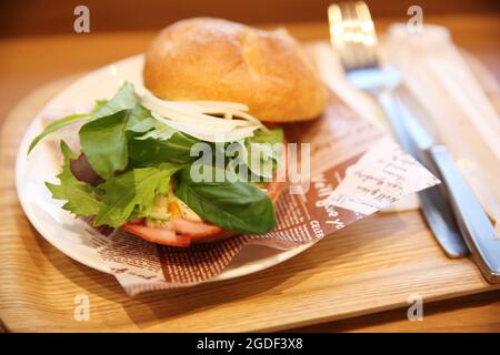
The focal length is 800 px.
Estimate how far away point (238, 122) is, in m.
0.476
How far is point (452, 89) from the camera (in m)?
0.567
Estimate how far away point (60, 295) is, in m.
0.442
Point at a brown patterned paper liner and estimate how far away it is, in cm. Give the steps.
Location: (301, 216)
Edges: (118, 280), (401, 150)
Size in the image = √((401 − 118)² + (280 − 150)²) = 311 px
True size ≈ 18.4 cm
Depth = focal length × true size / size in the image = 800 × 18.4 / 311 = 47.3 cm
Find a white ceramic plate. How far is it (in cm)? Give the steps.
Location: (49, 169)
Edges: (29, 129), (242, 275)
Size in the image = √((242 − 29)² + (275 − 129)²) = 258 px
True size ≈ 15.0 cm
Depth = focal length × true size / size in the image = 800 × 15.0 / 258 = 46.5 cm
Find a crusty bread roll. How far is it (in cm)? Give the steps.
Location: (235, 69)
Edges: (148, 51), (326, 89)
Size in the image = √((326 − 148)² + (89 − 51)²) = 182 px
True size ≈ 11.4 cm
Depth = focal length × true size / size in the image = 800 × 11.4 / 182 = 50.1 cm
